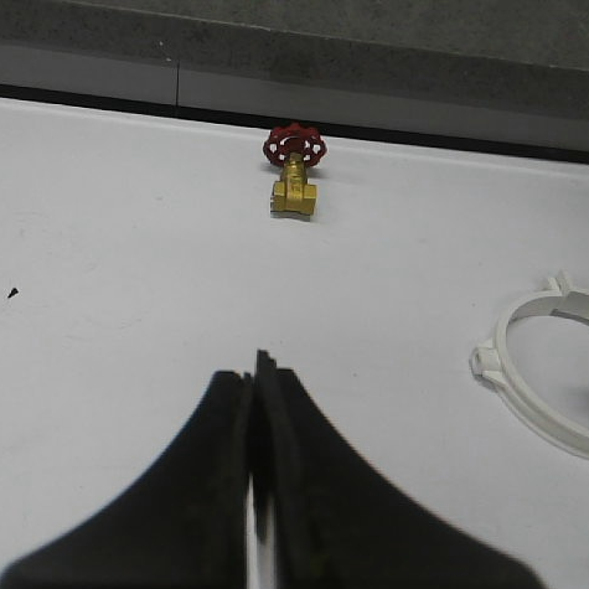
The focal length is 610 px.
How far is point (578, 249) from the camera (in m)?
0.495
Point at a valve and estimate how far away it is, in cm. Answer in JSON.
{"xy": [295, 148], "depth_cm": 50.5}
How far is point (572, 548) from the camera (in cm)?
32.3
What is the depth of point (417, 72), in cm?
52.0
